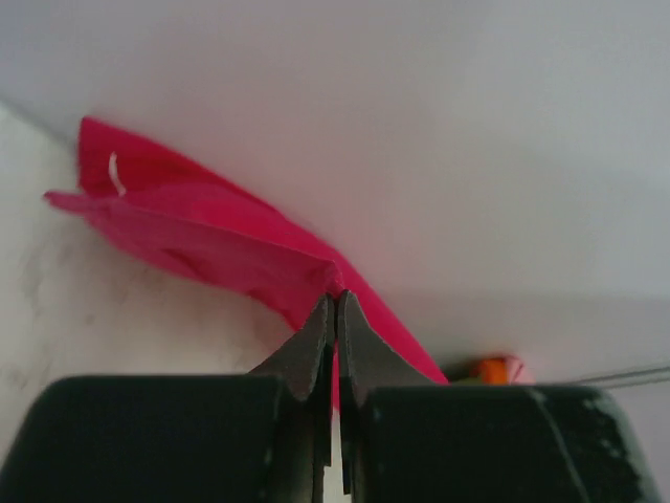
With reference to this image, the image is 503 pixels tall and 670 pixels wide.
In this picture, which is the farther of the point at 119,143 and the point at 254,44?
the point at 119,143

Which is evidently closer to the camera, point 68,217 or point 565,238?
point 68,217

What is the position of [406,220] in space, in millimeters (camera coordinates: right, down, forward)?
(84, -41, 523)

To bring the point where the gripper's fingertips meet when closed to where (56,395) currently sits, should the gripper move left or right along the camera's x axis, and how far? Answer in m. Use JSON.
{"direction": "left", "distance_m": 0.022}

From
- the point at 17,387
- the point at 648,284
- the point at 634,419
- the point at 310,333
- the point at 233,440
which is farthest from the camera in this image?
the point at 634,419

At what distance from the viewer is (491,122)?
401 mm

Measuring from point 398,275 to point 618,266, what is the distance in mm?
307

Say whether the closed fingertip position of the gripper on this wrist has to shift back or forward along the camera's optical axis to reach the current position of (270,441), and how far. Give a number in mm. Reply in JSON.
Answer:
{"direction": "back", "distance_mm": 114}

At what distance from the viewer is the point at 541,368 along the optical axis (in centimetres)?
84.9

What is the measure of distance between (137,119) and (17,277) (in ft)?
0.63

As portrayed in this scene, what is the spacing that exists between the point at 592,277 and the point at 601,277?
0.01 meters

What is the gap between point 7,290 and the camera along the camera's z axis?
37.2 centimetres

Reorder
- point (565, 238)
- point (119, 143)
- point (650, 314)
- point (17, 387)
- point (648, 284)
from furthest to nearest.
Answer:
point (650, 314) → point (648, 284) → point (565, 238) → point (119, 143) → point (17, 387)

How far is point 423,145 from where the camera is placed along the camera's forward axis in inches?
16.90

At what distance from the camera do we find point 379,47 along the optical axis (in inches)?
13.78

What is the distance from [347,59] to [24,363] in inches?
15.59

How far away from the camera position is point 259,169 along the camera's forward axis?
0.47 m

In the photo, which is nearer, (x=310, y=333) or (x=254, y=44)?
(x=310, y=333)

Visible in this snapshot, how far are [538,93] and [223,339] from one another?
46.1cm

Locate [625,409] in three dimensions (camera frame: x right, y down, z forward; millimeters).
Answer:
(578, 317, 824)

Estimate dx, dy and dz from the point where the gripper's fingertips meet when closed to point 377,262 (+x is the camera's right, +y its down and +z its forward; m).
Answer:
(0.055, -0.005, 0.449)

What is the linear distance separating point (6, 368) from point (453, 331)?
2.088ft

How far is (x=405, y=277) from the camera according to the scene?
0.62 m

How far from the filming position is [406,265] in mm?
601

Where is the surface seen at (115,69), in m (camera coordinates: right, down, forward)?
(-0.213, -0.173, 0.384)

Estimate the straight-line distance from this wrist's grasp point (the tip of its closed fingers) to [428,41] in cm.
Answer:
28.6

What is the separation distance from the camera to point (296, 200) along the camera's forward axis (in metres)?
0.51
